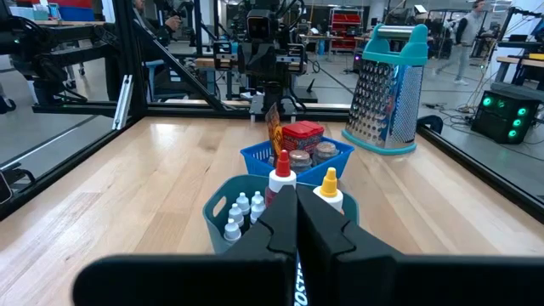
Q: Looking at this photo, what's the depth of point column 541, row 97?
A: about 9.1 ft
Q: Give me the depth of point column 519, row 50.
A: about 10.3 ft
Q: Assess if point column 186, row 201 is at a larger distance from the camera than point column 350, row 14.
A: no
